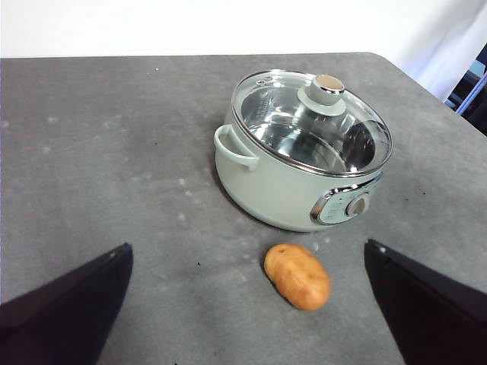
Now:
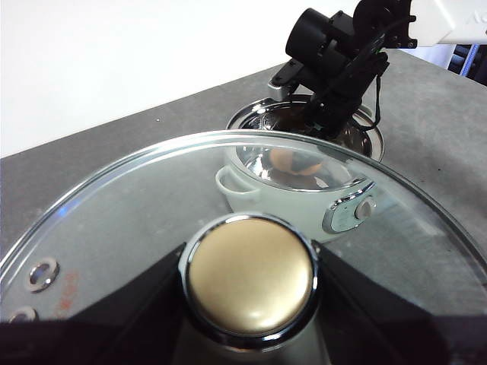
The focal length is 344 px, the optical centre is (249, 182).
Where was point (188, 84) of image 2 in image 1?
[197, 43]
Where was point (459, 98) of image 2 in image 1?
[453, 134]
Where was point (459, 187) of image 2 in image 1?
[440, 214]
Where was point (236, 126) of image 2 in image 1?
[247, 90]
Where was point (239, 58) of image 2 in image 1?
[255, 34]
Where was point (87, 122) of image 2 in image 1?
[80, 48]
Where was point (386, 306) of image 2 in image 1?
on the gripper
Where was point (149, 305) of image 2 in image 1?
on the gripper
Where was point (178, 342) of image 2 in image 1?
moved
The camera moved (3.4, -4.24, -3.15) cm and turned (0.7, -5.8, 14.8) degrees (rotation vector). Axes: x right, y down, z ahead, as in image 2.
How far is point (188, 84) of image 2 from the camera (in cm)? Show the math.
In image 1: (197, 43)
Lens distortion: small
Corrected for the turn = (197, 43) rotated by (-0.7, 5.8, -14.8) degrees = (200, 63)
Disparity in y = 63 - 84 = -21 px
Pixels from centre = 63 - 182 = -119 px
Depth = (focal length × move down - pixels from centre × move ahead) / disparity = (344 × (-4.24) - (-119) × (-3.15)) / (-21) = (-1458.56 - 374.85) / (-21) = -1833.41 / (-21) = 87.3 cm
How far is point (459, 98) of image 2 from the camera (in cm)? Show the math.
In image 1: (453, 134)
Lens distortion: small
Corrected for the turn = (453, 134) rotated by (-0.7, 5.8, -14.8) degrees = (482, 77)
Disparity in x = 482 - 459 = 23 px
Pixels from centre = 482 - 249 = 233 px
Depth = (focal length × move right - pixels from centre × move ahead) / disparity = (344 × 3.4 - 233 × (-3.15)) / 23 = (1169.6 - (-733.95)) / 23 = 1903.55 / 23 = 82.8 cm
